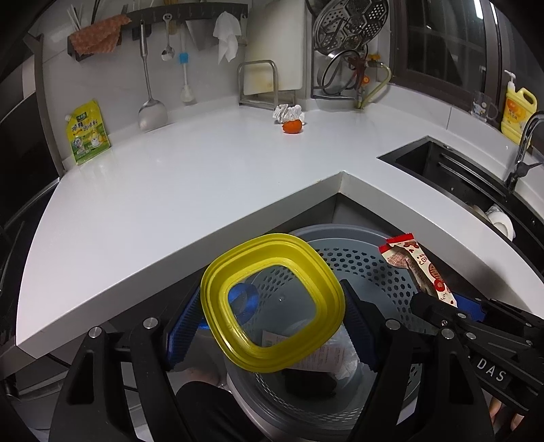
### So how far away from us is the spot seen at (272, 302) in this picture?
0.309 m

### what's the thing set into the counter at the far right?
It's a dark kitchen sink with a metal faucet.

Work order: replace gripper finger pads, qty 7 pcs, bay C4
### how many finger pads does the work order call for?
It calls for 7 pcs.

### Which is closer: point (294, 227), point (106, 227)?
point (106, 227)

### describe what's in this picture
A gripper with a yellow ring between its black fingers is in front of a white L-shaped kitchen counter, with a sink on the right and utensils hanging on the wall.

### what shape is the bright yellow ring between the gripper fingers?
rounded, roughly octagonal ring

